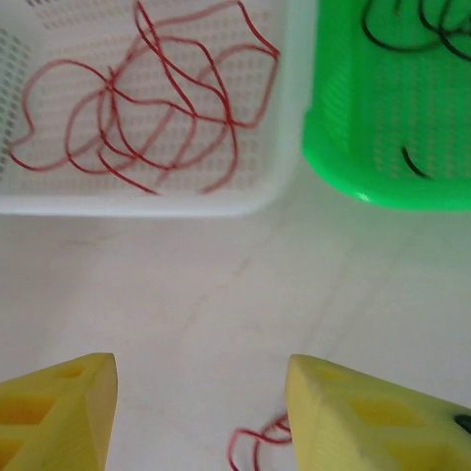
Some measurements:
Would lifting the red coil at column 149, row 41 straight up in the picture leave it on the right side of the image? Answer: no
To bring the red coil within the gripper's grasp, should the gripper travel toward the camera image's left side? Answer: yes
